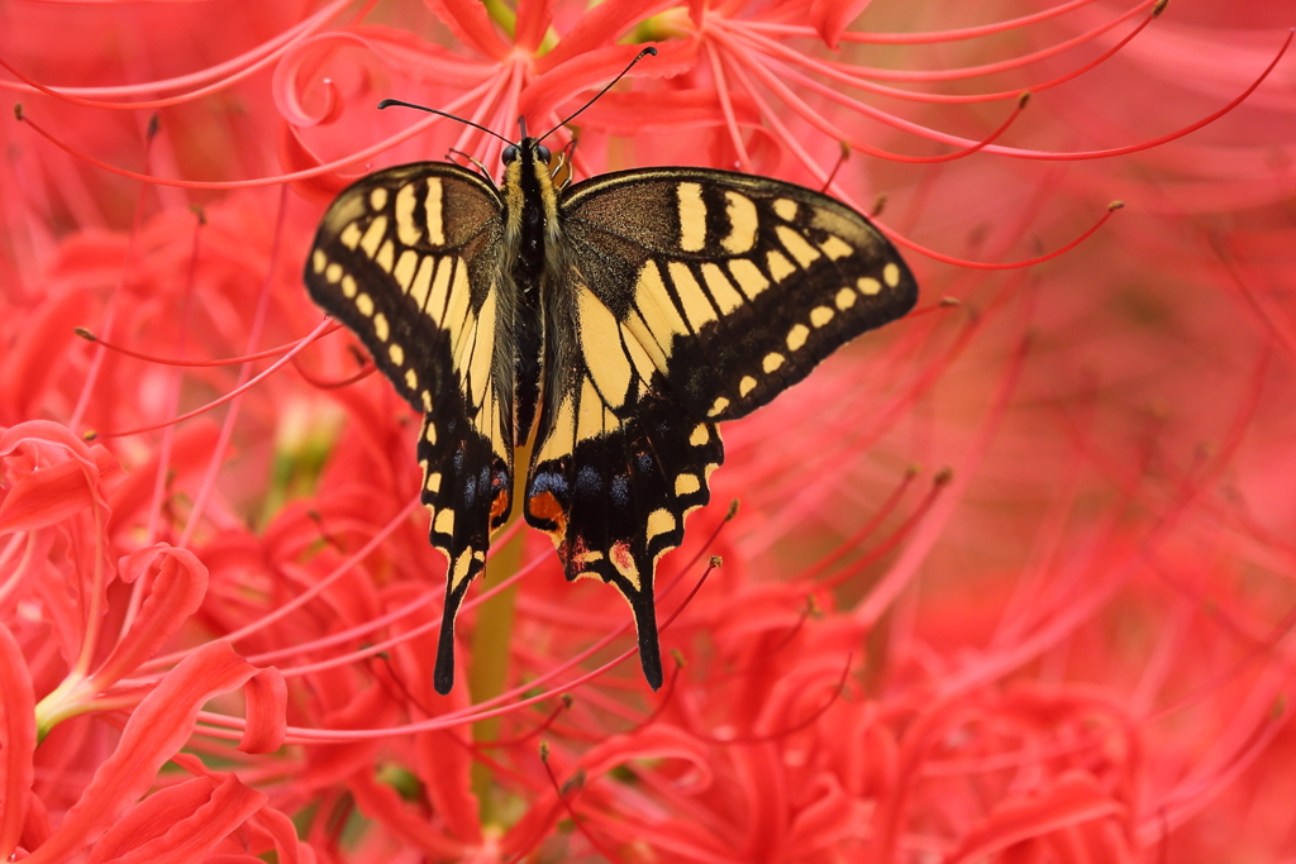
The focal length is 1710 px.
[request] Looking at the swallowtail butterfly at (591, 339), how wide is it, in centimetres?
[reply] Approx. 6.8cm
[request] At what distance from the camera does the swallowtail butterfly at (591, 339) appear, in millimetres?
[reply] Approx. 208mm
